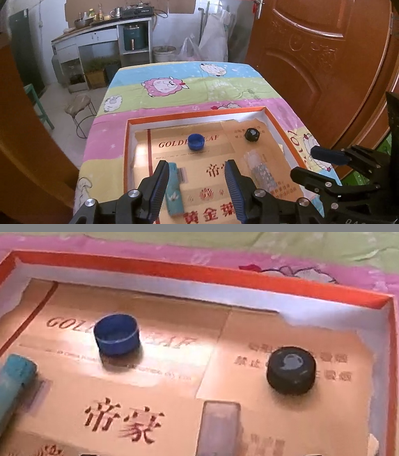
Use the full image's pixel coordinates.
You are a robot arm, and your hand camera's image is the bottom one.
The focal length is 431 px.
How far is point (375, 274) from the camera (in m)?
0.327
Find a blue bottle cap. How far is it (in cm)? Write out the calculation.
Location: (118, 334)
Endpoints: (94, 338), (139, 333)
Size in pixels = sqrt((139 - 94)^2 + (338 - 333)^2) = 45 px
True size: about 3.1 cm
Depth = focal length * true size / size in pixels = 431 * 3.1 / 45 = 29.7 cm
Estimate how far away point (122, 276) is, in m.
0.316
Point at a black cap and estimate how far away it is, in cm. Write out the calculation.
Location: (292, 369)
Endpoints: (266, 371), (316, 371)
Size in pixels = 316 - 266 = 50 px
True size: about 3.0 cm
Depth = focal length * true size / size in pixels = 431 * 3.0 / 50 = 25.9 cm
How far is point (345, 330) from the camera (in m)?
0.280
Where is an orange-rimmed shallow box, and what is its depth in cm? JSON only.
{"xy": [388, 406], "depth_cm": 22.1}
